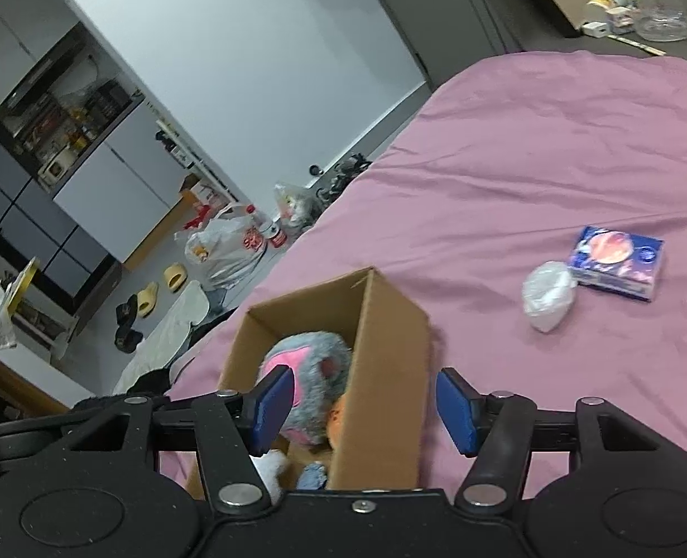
From the camera, how far is pixel column 248, row 329? 37 centimetres
What's the camera depth reading for pixel column 587, row 44? 54 centimetres
What is the depth value of pixel column 277, row 333? 39 centimetres
What depth does the camera see pixel column 455, row 41 at? 127 centimetres
Depth to pixel column 431, row 553, please. 5 centimetres
Report the depth value at pixel column 116, row 254. 228 centimetres
how far is it pixel column 587, row 44 to pixel column 455, row 41 85 centimetres
